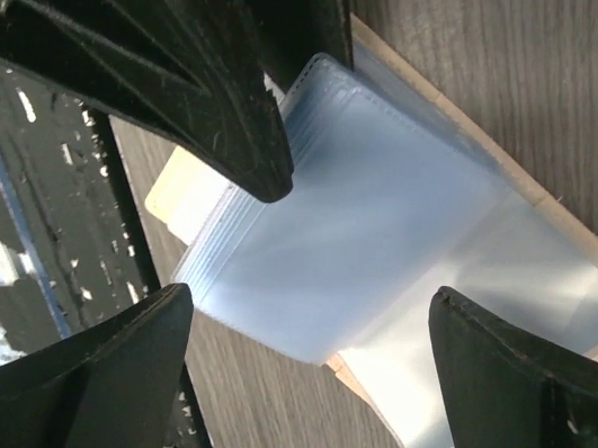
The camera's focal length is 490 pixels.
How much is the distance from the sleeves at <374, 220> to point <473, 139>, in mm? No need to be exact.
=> 39 mm
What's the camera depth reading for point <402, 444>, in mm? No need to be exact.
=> 184 mm
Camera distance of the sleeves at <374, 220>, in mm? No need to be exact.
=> 138 mm
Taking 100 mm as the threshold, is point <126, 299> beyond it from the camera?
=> yes
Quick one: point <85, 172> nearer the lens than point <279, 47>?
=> no
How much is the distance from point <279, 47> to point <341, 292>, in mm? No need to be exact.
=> 75 mm
